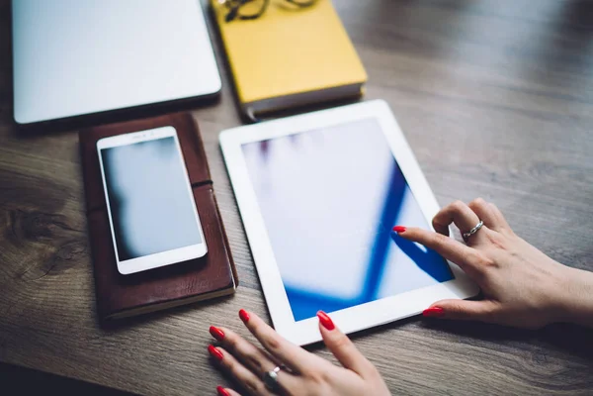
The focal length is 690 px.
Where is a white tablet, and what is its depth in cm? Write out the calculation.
Position in the image: (337, 220)
Edge pixels: (276, 121), (396, 319)
Apparent span = sqrt((396 - 276)**2 + (319 - 121)**2) = 232 px
Physical span ~ 24.5 cm
Distance from the camera = focal length * physical span / apparent span = 690 * 24.5 / 232 = 72.9 cm
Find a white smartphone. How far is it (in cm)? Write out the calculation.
Position in the image: (148, 200)
Edge pixels: (134, 133), (162, 265)
Apparent span = sqrt((162 - 134)**2 + (265 - 133)**2) = 135 px
Physical span ~ 13.8 cm
Distance from the camera = focal length * physical span / apparent span = 690 * 13.8 / 135 = 70.5 cm
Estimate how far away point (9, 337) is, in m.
0.667
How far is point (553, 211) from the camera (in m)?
0.766
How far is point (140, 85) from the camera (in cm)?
77.7
